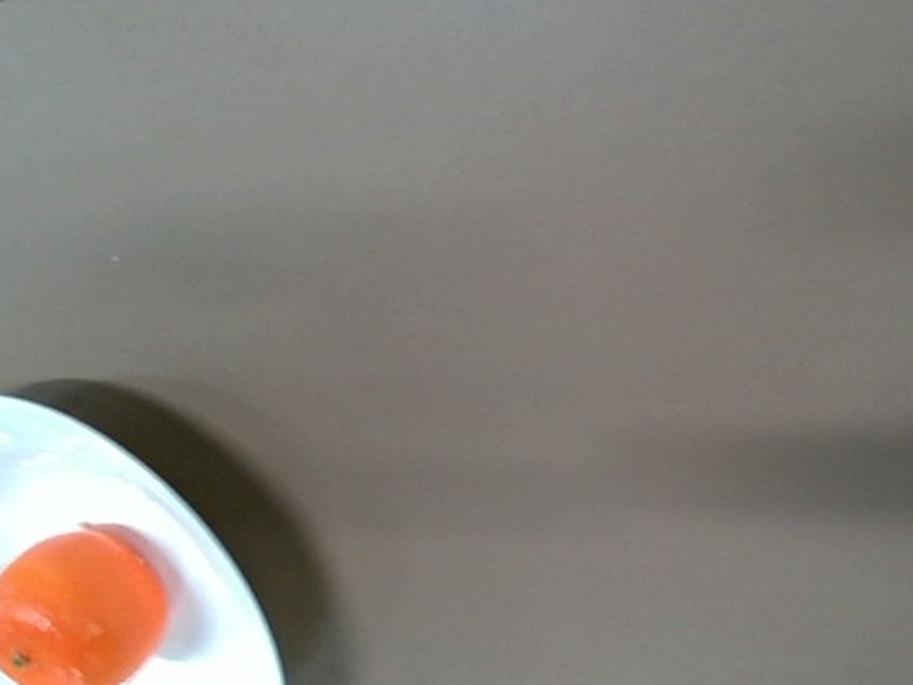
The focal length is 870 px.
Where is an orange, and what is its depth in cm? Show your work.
Pixel: (74, 612)
Endpoints: (16, 559), (131, 674)
Size in the image = √((131 - 16)² + (674 - 559)²) = 163 px
Physical size ≈ 7.0 cm
Depth = focal length × physical size / size in the image = 870 × 7.0 / 163 = 37.4 cm
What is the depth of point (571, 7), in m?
0.242
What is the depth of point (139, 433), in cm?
37.3
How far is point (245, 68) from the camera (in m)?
0.284
